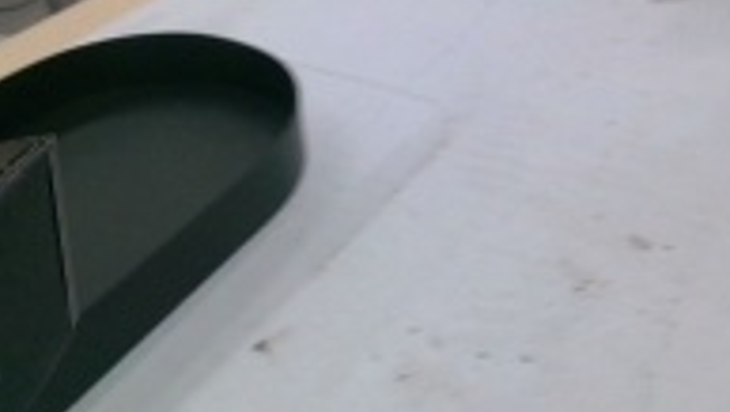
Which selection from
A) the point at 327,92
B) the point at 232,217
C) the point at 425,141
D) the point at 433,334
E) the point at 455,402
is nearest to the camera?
the point at 455,402

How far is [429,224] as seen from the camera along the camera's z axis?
330mm

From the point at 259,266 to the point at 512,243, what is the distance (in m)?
0.097

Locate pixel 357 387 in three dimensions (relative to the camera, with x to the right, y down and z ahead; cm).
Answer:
(-0.2, 5.8, 27.0)

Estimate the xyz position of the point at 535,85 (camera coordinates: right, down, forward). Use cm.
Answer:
(8.5, -6.1, 40.7)

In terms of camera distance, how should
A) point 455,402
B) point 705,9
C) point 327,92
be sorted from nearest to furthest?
point 455,402 < point 327,92 < point 705,9

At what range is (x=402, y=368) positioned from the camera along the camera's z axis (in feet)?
0.903

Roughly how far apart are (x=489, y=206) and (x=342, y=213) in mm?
60

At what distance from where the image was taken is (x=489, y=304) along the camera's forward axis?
29.4cm

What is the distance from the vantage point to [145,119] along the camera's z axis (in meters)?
0.402

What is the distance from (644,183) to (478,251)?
8.2 cm

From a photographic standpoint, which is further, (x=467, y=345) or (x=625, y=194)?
(x=625, y=194)

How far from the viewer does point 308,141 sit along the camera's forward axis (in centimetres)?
38.3

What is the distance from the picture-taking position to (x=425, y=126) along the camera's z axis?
0.385 m

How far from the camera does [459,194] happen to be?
34.3 centimetres

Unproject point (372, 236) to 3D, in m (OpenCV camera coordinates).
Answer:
(0.003, 0.011, 0.327)

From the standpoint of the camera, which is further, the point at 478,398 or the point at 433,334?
the point at 433,334

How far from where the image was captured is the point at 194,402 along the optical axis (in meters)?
0.271

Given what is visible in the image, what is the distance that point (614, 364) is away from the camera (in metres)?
0.270

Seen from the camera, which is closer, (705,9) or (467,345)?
(467,345)

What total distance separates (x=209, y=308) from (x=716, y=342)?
17.5cm

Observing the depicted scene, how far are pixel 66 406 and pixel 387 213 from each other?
0.455ft
